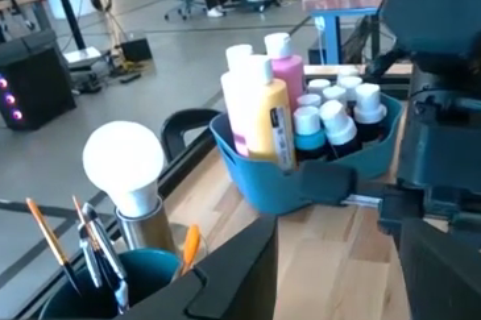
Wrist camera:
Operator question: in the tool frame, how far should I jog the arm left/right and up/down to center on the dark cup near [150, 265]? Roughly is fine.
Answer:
The gripper should go 11 centimeters left and 9 centimeters down.
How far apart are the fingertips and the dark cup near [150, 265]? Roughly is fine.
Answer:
I estimate 20 centimeters.
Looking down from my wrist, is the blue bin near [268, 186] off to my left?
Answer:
yes
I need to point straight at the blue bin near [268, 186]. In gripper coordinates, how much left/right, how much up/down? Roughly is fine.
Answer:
Shift 5 centimeters left and 11 centimeters down.
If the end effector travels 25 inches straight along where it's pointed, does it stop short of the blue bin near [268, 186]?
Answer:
no
